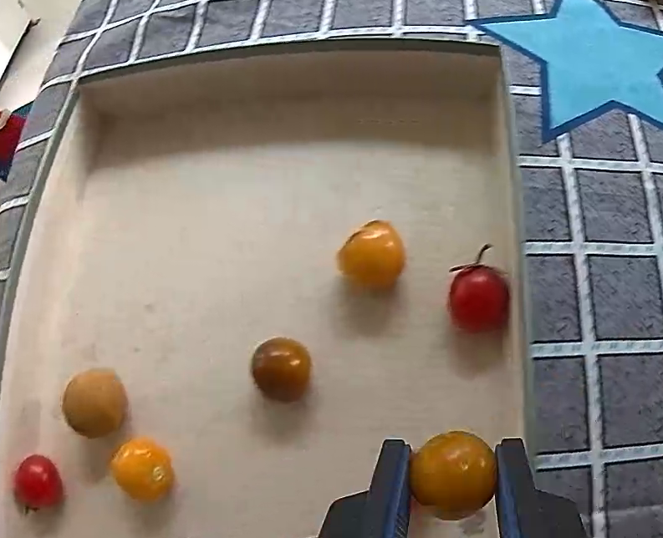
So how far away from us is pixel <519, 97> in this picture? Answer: 0.231 meters
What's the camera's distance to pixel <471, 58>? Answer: 0.208 meters
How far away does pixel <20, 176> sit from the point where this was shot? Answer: 0.264 meters
